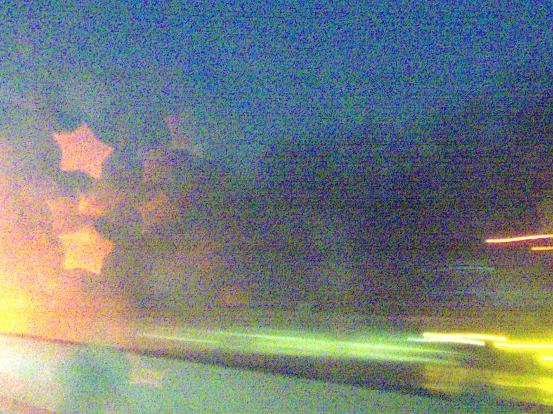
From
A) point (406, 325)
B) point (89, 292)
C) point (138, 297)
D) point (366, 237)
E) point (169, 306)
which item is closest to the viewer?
point (406, 325)

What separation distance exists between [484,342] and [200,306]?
44424mm

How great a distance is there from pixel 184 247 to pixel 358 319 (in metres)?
39.1

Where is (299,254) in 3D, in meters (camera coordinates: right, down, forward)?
(2.12, 4.18, 56.50)

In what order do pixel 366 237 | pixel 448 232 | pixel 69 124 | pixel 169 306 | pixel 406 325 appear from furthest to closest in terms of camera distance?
pixel 169 306 > pixel 366 237 > pixel 448 232 > pixel 406 325 > pixel 69 124

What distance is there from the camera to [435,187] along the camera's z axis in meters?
45.3

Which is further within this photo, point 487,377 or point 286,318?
point 286,318

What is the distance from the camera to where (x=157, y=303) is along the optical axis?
6354 centimetres

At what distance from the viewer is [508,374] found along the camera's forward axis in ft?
49.3

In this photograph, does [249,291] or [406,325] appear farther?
[249,291]

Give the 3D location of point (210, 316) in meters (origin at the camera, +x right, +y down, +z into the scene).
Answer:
(-5.44, 9.01, 53.73)

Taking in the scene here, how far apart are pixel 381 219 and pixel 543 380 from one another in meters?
39.1

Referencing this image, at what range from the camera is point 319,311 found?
45755 mm

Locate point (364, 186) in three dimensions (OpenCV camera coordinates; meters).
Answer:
(7.44, -1.70, 52.90)

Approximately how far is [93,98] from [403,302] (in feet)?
135

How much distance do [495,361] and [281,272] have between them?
136ft

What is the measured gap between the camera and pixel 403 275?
45.6m

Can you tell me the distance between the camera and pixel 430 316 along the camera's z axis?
125ft

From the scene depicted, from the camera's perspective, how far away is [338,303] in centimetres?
4599

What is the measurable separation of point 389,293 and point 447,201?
797cm

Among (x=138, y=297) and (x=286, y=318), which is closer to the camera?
(x=286, y=318)

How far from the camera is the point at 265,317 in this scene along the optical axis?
1910 inches

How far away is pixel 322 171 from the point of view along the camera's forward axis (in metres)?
57.8
